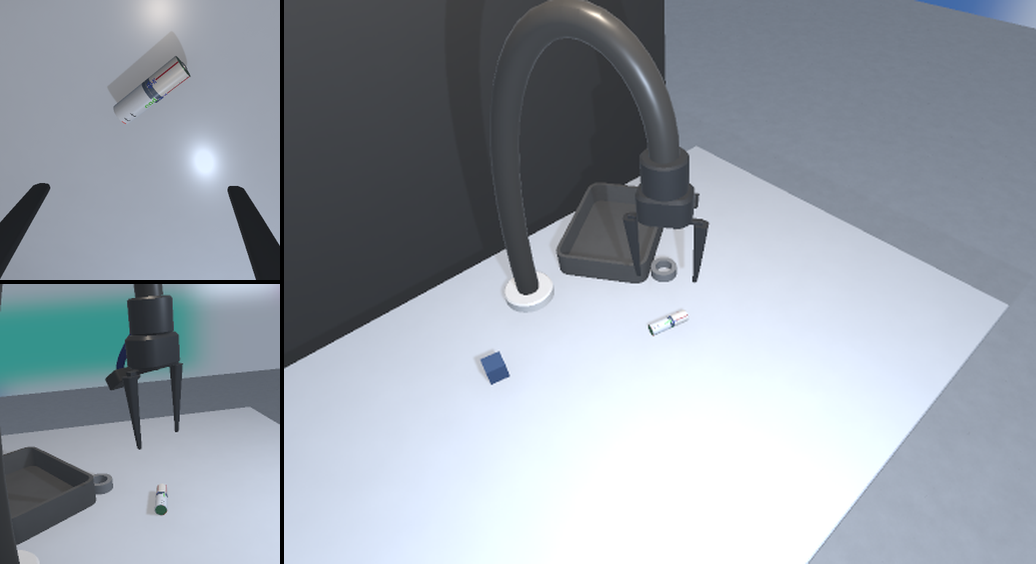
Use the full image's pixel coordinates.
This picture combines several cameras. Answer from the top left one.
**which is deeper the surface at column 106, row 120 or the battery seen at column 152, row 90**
the surface at column 106, row 120

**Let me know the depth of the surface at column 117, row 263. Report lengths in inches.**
14.7 in

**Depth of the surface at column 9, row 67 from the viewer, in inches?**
8.3 in

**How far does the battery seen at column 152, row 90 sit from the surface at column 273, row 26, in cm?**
10.7 cm

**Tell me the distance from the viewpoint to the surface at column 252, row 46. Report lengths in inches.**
7.3 in

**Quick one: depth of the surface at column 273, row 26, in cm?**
17.5 cm

